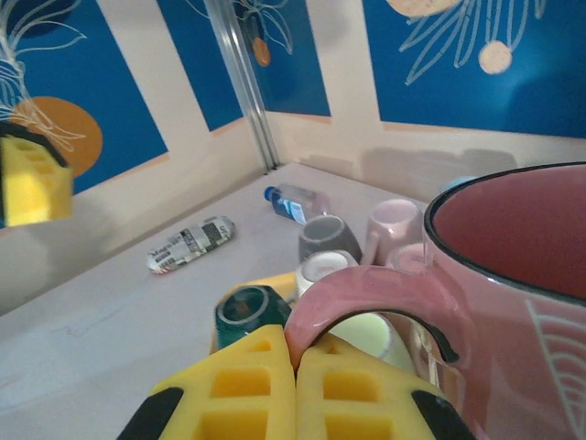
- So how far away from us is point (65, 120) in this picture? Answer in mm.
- The distance from the camera to point (65, 120) is 686mm.
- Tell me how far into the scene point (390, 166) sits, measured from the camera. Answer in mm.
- From where the picture was taken, point (390, 166) is about 632mm away.
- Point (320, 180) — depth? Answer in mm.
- The z-distance from the camera to point (320, 180) is 766mm.
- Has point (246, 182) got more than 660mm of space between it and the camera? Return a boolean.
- True
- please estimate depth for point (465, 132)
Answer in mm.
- Along the camera's viewing axis, point (465, 132) is 483mm out.
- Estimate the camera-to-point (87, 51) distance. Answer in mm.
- The depth of point (87, 51) is 676mm.
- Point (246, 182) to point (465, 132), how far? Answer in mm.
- Point (465, 132) lies at a distance from point (246, 182) of about 591mm.
